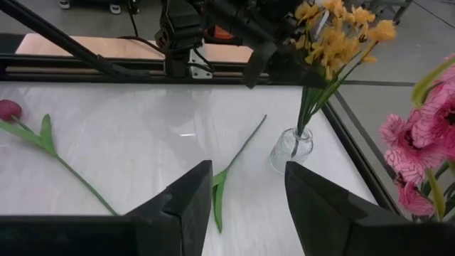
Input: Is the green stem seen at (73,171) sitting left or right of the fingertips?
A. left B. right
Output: A
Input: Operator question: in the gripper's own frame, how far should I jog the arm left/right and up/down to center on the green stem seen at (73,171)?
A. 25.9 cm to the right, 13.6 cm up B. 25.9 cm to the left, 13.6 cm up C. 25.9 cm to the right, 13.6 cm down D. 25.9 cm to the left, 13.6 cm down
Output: D
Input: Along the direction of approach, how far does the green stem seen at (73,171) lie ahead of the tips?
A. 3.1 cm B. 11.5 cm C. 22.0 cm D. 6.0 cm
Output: C
